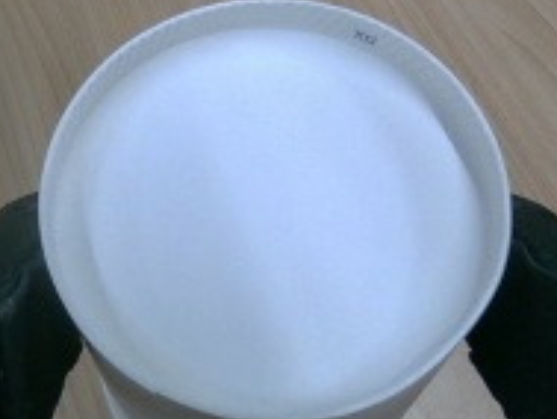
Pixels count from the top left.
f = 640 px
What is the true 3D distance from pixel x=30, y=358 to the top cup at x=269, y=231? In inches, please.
approx. 1.3 inches

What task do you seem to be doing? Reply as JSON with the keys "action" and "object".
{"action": "gripping", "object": "white round container"}

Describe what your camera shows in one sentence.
A white round container with a small dark marking inside its rim sits between two black gripper fingers, with a light wood-grain surface behind it.

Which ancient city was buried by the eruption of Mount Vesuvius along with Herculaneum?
Pompeii

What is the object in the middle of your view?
It is a white, round, cup-like container seen from above.

